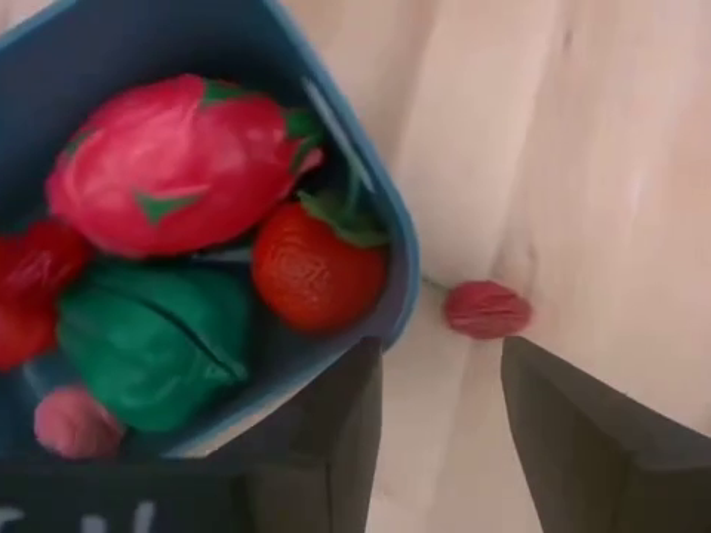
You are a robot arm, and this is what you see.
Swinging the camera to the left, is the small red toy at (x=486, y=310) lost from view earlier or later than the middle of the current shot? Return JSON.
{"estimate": "earlier"}
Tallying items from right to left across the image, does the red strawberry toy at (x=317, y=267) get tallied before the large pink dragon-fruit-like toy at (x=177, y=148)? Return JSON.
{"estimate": "yes"}
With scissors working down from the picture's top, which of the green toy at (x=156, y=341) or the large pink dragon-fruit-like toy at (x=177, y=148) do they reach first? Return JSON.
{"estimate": "the large pink dragon-fruit-like toy"}
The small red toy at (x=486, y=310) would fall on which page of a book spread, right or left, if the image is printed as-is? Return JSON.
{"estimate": "right"}
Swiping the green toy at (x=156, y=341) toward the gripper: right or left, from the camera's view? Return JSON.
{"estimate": "right"}
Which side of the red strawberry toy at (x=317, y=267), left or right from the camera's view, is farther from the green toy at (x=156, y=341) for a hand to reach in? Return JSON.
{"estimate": "right"}
